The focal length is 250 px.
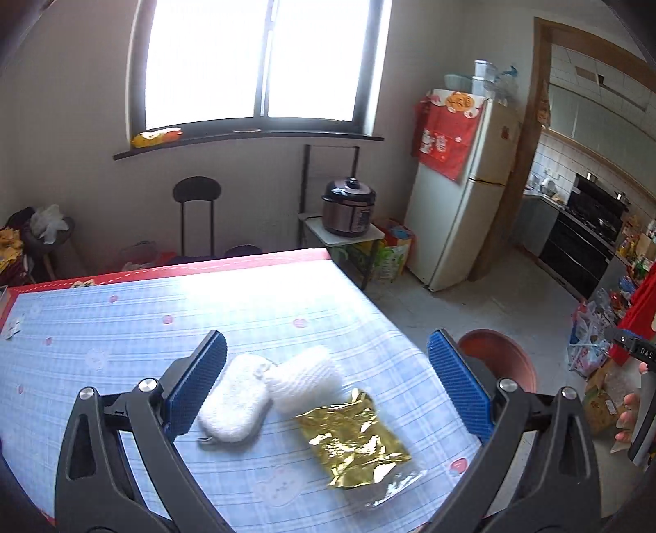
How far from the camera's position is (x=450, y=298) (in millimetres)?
1681

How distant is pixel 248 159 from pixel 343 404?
1232 millimetres

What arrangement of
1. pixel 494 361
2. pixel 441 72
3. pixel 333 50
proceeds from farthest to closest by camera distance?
pixel 441 72
pixel 333 50
pixel 494 361

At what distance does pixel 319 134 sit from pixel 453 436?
1.422 meters

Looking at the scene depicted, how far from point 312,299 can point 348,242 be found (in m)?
0.821

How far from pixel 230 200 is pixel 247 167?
207 mm

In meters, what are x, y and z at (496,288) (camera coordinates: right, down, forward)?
(1.467, 0.218, 1.848)

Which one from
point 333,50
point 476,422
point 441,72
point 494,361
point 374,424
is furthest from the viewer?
point 441,72

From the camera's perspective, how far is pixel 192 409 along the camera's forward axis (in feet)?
0.233

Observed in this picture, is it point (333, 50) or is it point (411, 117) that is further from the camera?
point (411, 117)

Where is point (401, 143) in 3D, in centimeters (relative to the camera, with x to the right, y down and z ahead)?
(50.1, -82.6, 155.9)

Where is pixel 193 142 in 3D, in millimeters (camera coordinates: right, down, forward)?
(-644, -578, 984)

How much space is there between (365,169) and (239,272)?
127.8 centimetres

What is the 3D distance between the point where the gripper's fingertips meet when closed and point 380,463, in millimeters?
252

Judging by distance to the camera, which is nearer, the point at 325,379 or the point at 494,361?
the point at 325,379

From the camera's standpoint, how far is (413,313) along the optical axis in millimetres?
1532

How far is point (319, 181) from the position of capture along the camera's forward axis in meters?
1.474

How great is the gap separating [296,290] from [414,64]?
1.649 meters

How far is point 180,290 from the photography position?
19.08 inches

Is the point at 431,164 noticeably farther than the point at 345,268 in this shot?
No

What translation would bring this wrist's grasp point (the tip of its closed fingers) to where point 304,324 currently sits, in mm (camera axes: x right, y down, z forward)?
(-45, 79, 329)

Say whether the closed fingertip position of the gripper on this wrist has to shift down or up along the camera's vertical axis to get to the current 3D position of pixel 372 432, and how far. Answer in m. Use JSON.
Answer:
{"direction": "down", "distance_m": 0.193}

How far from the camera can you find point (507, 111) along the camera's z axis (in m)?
0.991

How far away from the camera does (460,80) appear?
108.0 centimetres

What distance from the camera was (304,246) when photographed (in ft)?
5.366

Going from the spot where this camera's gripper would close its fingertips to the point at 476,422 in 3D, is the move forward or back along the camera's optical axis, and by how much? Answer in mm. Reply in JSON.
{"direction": "back", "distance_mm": 68}

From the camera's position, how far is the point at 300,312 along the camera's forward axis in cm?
48.4
